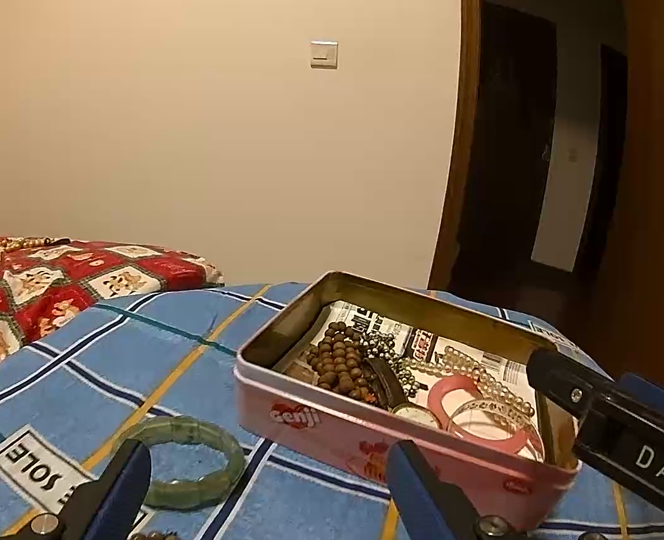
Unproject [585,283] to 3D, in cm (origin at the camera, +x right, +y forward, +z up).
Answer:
(207.0, 268.1, -0.4)

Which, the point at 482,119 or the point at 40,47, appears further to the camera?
the point at 482,119

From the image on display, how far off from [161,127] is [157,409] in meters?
1.33

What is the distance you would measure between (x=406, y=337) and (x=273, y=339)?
12.0 cm

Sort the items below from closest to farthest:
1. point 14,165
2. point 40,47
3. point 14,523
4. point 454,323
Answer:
point 14,523 → point 454,323 → point 40,47 → point 14,165

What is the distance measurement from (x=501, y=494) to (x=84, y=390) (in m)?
0.25

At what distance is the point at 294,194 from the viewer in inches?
51.23

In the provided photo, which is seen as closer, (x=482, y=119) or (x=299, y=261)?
(x=299, y=261)

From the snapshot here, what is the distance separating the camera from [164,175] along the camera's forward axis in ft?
4.35

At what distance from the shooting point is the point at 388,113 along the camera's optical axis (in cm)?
117.4

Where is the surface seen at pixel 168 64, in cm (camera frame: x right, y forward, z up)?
(-53.8, 118.1, 77.0)

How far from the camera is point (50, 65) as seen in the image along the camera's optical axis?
118.9 centimetres

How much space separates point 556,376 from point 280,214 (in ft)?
4.11

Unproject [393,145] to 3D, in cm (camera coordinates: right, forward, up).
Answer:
(20.5, 120.7, 40.4)

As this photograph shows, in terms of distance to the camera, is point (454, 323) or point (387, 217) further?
point (387, 217)

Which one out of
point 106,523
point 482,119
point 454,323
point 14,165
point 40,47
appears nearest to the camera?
point 106,523

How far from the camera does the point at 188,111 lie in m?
1.24

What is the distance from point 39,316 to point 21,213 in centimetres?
171.2

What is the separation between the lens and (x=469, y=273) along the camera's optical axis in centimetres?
261.1

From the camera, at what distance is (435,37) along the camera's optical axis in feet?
3.49

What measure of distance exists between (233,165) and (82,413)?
47.61 inches

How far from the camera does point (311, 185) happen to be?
1286 mm

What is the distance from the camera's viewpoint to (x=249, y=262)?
1404 millimetres
